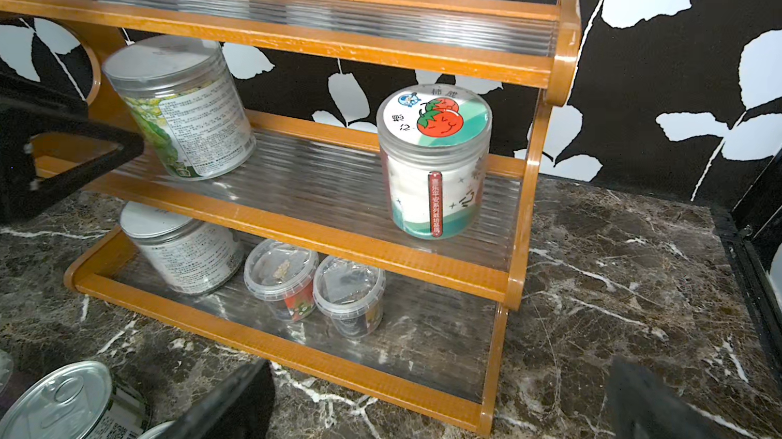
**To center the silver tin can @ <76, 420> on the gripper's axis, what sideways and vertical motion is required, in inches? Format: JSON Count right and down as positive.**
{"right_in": -11.3, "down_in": 7.7}

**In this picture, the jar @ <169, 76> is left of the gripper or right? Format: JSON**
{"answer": "left"}

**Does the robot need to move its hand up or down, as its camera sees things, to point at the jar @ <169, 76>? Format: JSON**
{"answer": "up"}

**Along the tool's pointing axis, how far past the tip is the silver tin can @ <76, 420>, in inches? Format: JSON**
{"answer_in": 4.0}

